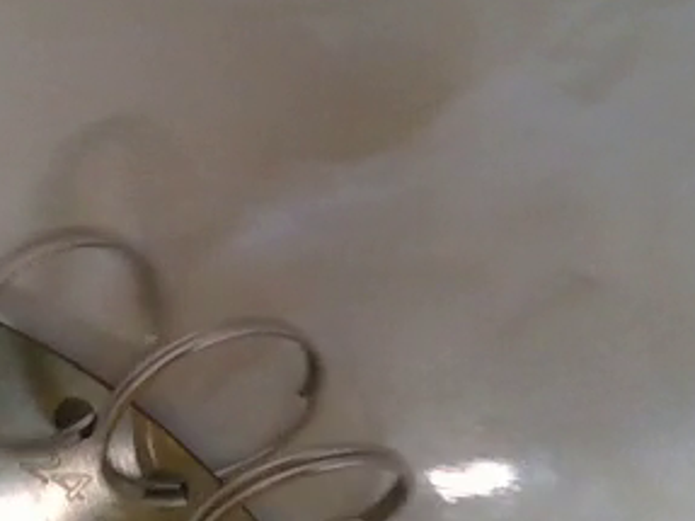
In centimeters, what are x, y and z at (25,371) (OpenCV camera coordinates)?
(-3.1, 1.1, 8.8)

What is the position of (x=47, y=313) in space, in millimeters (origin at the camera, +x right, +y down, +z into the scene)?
(-29, 5, 89)

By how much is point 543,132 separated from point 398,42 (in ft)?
0.05

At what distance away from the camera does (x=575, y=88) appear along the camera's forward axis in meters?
0.09

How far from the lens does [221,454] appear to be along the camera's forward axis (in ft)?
0.31

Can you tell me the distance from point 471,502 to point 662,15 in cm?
5.1

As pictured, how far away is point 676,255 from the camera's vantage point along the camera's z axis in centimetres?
9.8

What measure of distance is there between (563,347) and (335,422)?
0.94 inches

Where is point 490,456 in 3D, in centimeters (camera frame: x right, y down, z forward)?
(1.4, 2.0, 10.1)

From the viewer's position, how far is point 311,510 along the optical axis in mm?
98

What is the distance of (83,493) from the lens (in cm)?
9.2

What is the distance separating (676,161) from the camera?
3.77 inches

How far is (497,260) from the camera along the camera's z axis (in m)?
0.10

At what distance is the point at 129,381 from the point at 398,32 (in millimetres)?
41

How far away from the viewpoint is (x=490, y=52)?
90 mm

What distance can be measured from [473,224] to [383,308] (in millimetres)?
12

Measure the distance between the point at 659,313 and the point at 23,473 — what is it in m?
0.07

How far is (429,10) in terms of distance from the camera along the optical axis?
8.8 cm
